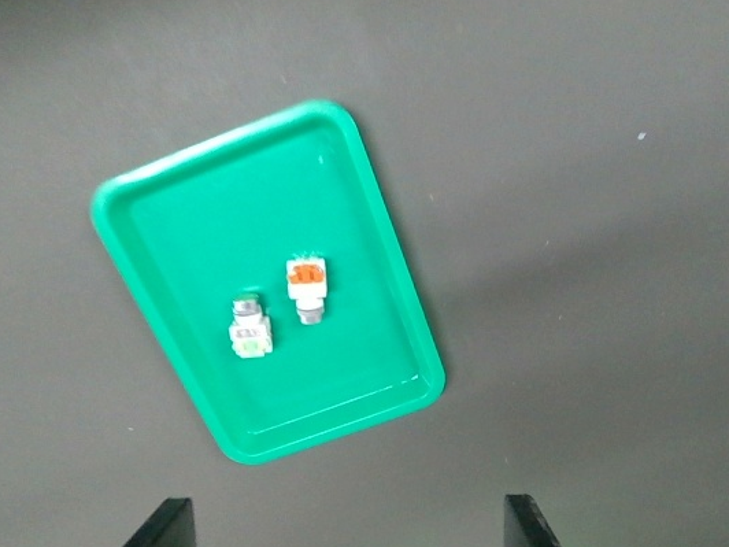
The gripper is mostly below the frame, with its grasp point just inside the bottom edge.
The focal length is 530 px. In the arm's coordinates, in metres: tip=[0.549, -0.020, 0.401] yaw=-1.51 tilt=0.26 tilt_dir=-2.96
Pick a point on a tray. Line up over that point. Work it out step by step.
Tray: at (199, 228)
Going straight down, the gripper lands at: (361, 258)
Error right in the picture ≈ -0.160 m
Error up in the picture ≈ 0.037 m
Picture right, in the arm's axes = (cos(yaw), sin(yaw)) = (cos(-1.51), sin(-1.51)) = (0.061, -0.998)
Picture up, in the arm's axes = (-sin(yaw), cos(yaw)) = (0.998, 0.061)
Move = error right * picture right + error up * picture up = -0.160 * (0.061, -0.998) + 0.037 * (0.998, 0.061) = (0.027, 0.162) m
Target = tip + move = (0.549, -0.020) + (0.027, 0.162) = (0.576, 0.142) m
Length of the move = sqrt(0.027^2 + 0.162^2) = 0.164 m
Already lined up (within 0.02 m)? 0.164 >= 0.02, so no
